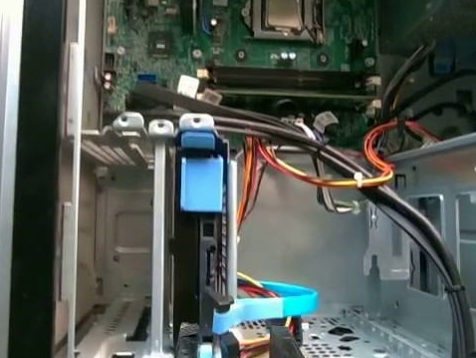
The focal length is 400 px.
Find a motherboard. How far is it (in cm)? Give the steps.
Pixel: (265, 20)
Endpoints: (105, 28), (375, 28)
Apparent size = 375 - 105 = 270 px
True size ≈ 25.1 cm
Depth = focal length * true size / apparent size = 400 * 25.1 / 270 = 37.2 cm
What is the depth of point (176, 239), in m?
0.205
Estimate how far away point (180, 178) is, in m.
0.205
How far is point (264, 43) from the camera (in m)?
0.360
